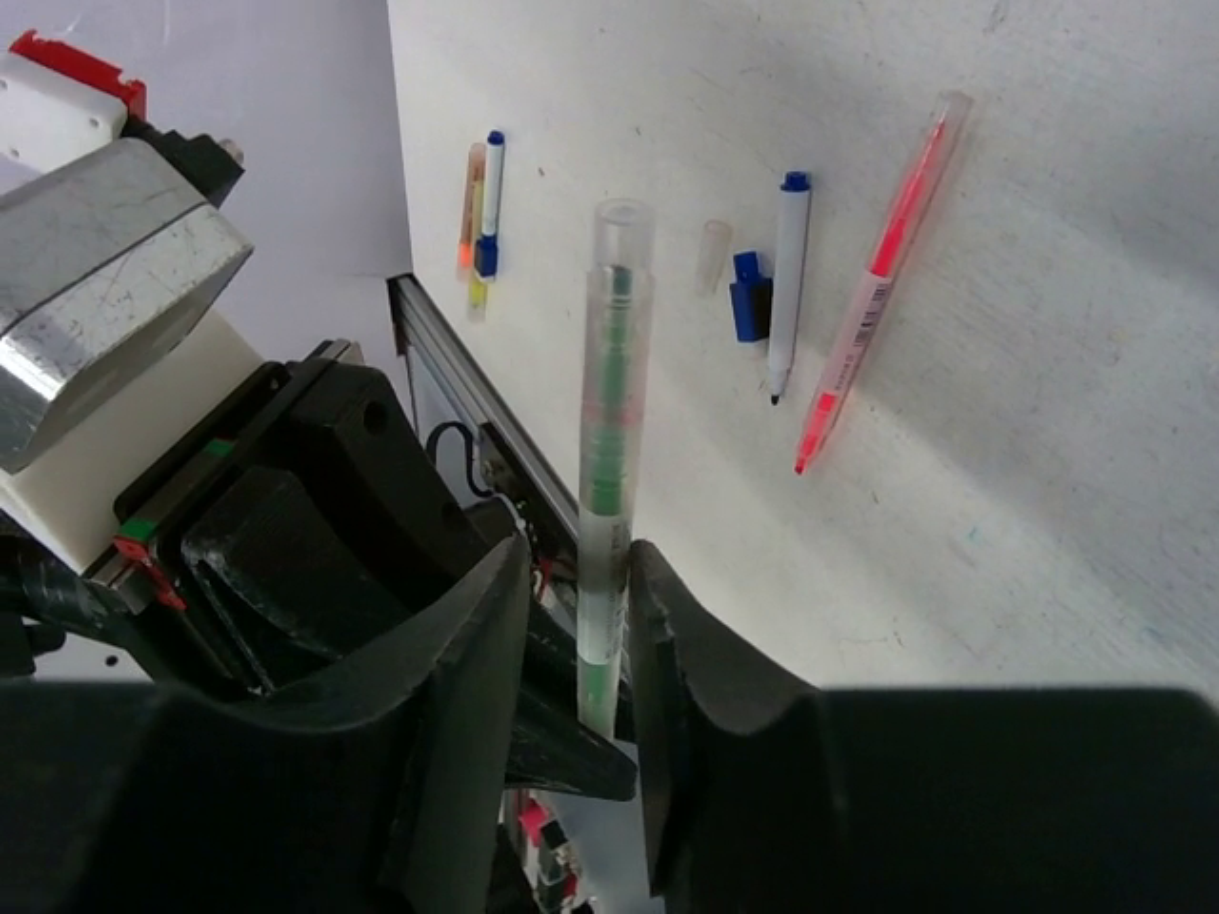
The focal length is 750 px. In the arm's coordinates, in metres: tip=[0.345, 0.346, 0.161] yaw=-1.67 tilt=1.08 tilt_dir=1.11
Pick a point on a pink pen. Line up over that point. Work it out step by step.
Pink pen: at (955, 105)
Spot straight below the gripper: (1022, 396)
Error right in the picture ≈ -0.040 m
Error up in the picture ≈ 0.070 m
Picture right, in the arm's axes = (cos(yaw), sin(yaw)) = (cos(-1.67), sin(-1.67)) = (-0.099, -0.995)
Picture up, in the arm's axes = (-sin(yaw), cos(yaw)) = (0.995, -0.099)
Move = error right * picture right + error up * picture up = -0.040 * (-0.099, -0.995) + 0.070 * (0.995, -0.099) = (0.074, 0.033) m
New position = tip + move = (0.345, 0.346) + (0.074, 0.033) = (0.419, 0.379) m
Length of the move = sqrt(0.074^2 + 0.033^2) = 0.081 m
Lined up before moving (within 0.02 m)? 0.081 >= 0.02, so no
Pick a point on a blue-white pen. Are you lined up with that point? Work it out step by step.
Blue-white pen: at (488, 242)
Spot straight below the gripper: (1022, 396)
Error right in the picture ≈ -0.377 m
Error up in the picture ≈ -0.049 m (as if seen from straight overhead; perspective puts the point's pixel above the landing spot)
Picture right, in the arm's axes = (cos(yaw), sin(yaw)) = (cos(-1.67), sin(-1.67)) = (-0.099, -0.995)
Picture up, in the arm's axes = (-sin(yaw), cos(yaw)) = (0.995, -0.099)
Move = error right * picture right + error up * picture up = -0.377 * (-0.099, -0.995) + (-0.049) * (0.995, -0.099) = (-0.011, 0.380) m
New position = tip + move = (0.345, 0.346) + (-0.011, 0.380) = (0.334, 0.726) m
Length of the move = sqrt((-0.011)^2 + 0.380^2) = 0.380 m
Lined up (within 0.02 m)? 0.380 >= 0.02, so no
